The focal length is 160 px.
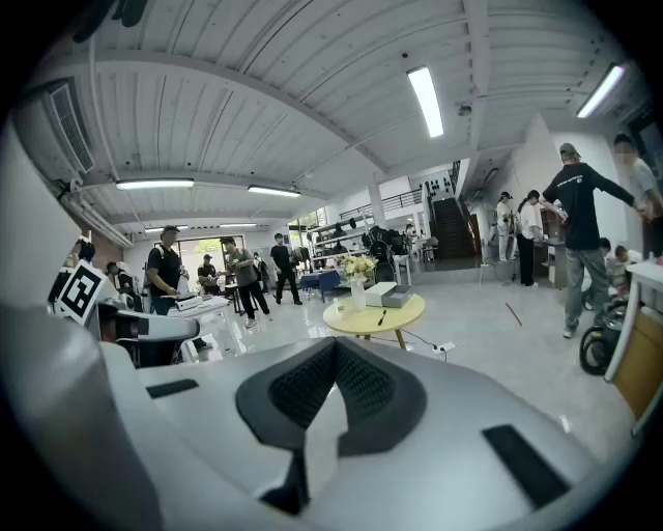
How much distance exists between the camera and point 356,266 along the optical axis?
2.626 feet

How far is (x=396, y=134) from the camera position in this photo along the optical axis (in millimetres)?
2085

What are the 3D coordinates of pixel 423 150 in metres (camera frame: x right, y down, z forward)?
(1.785, -2.280, 2.562)

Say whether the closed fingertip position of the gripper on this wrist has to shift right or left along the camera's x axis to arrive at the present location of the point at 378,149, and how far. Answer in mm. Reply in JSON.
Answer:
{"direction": "right", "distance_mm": 811}

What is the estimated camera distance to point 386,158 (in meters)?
2.84

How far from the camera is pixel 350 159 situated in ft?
9.16

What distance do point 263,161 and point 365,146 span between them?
5.964 feet

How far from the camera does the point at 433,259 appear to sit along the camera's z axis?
14.882 ft

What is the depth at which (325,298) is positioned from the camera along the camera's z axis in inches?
145.94

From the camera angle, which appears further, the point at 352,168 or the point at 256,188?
the point at 352,168

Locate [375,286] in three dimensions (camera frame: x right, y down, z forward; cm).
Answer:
(26.2, 16.6, 101.6)

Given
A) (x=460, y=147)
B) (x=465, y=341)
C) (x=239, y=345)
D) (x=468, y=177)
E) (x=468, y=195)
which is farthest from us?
(x=468, y=195)

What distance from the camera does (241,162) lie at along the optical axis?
2156 millimetres

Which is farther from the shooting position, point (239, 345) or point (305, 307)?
point (305, 307)

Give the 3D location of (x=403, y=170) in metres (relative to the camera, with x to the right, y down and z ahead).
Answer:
(1.523, -2.068, 3.085)

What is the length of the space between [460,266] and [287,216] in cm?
539.3

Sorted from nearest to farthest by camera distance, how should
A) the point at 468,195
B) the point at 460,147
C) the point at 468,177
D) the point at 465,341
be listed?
the point at 465,341 → the point at 460,147 → the point at 468,177 → the point at 468,195

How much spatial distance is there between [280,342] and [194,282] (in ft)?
15.28

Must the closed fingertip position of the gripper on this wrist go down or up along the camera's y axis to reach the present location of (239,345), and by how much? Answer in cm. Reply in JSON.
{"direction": "down", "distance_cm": 117.0}

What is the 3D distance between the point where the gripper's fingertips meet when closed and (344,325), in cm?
65.4

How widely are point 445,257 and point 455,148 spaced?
10.710 ft

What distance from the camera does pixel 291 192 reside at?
3.15 m

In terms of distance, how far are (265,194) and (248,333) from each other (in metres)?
3.23

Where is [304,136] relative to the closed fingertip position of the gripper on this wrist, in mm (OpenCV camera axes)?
(-475, -1931, 1835)

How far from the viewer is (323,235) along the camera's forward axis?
4.40m

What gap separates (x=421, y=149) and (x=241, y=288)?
14.512ft
